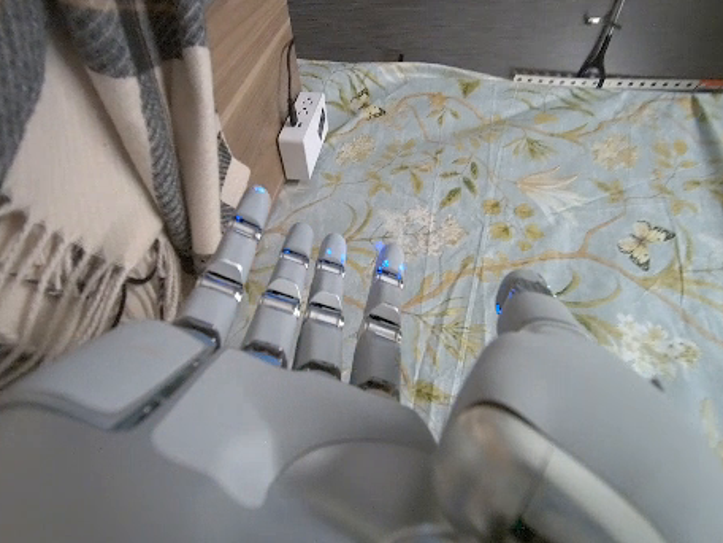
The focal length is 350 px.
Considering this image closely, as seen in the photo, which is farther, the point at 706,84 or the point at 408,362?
the point at 706,84

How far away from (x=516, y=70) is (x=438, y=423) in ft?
5.80

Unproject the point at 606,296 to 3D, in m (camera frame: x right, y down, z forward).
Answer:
(0.303, 0.029, 0.446)

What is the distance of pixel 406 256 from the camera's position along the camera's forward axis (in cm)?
49.9

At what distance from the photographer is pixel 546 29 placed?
155.3 centimetres

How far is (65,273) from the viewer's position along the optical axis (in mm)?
194

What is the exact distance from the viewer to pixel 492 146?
628mm

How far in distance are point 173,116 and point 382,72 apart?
24.06 inches

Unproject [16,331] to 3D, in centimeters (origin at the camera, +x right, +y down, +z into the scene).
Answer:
(-17.7, 2.8, 17.4)

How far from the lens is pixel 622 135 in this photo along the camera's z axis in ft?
2.03

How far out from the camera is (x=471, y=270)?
47.9cm

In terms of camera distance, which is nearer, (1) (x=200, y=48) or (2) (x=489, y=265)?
(1) (x=200, y=48)

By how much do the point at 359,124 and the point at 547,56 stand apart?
1.38m

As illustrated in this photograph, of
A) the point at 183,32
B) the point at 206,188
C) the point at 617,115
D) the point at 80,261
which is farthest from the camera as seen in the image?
the point at 617,115

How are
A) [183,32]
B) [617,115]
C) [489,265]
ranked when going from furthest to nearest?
[617,115], [489,265], [183,32]

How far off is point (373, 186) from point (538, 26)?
4.758 ft

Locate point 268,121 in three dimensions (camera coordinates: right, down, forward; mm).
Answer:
(-139, -205, 532)

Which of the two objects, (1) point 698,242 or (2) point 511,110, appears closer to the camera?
(1) point 698,242

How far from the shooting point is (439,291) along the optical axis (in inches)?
18.26

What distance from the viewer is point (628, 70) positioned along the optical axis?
1.61 m

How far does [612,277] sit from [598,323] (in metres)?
0.07

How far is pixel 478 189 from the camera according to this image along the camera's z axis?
1.864 ft

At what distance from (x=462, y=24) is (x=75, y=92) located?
5.779ft
